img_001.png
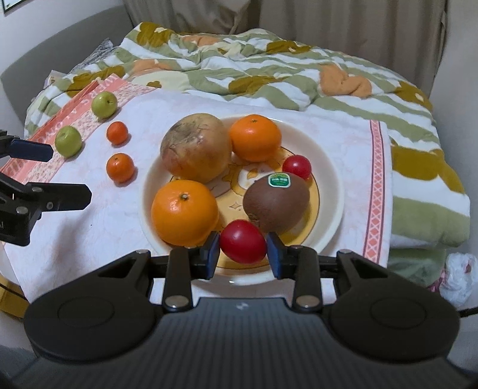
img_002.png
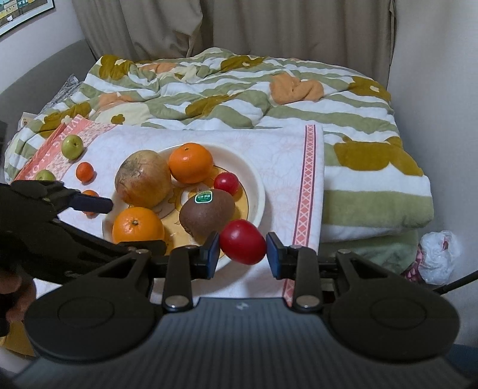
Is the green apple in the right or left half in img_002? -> left
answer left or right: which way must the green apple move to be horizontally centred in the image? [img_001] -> right
